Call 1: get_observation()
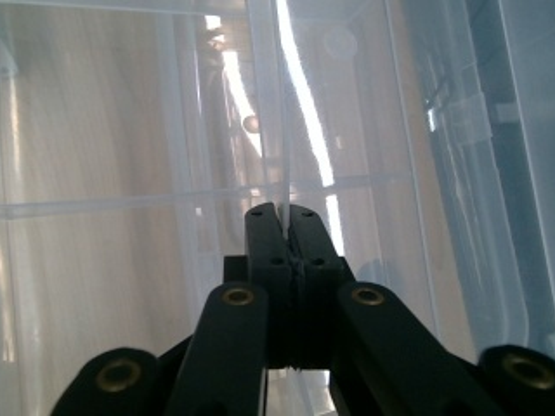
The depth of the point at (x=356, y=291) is 8 cm.
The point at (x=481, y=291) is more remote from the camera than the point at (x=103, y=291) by 9 cm.
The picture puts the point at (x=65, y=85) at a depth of 25 cm.
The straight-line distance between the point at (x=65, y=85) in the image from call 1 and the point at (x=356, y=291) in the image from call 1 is 26 cm.
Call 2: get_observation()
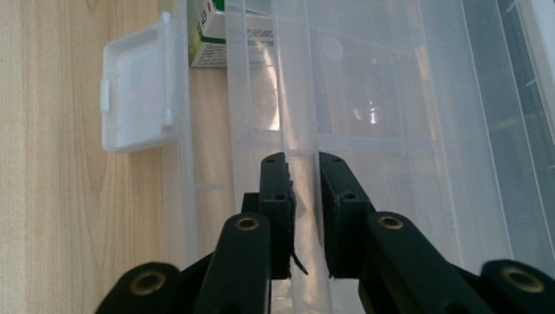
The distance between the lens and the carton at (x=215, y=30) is 21 cm.
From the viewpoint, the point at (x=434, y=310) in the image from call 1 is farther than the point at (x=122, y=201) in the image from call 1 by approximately 7 cm.
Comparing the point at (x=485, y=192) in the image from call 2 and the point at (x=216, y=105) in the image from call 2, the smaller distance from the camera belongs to the point at (x=485, y=192) in the image from call 2.
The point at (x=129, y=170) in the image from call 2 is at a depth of 21 cm.
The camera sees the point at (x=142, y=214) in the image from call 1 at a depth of 26 cm.
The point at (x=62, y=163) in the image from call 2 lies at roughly 19 cm from the camera.
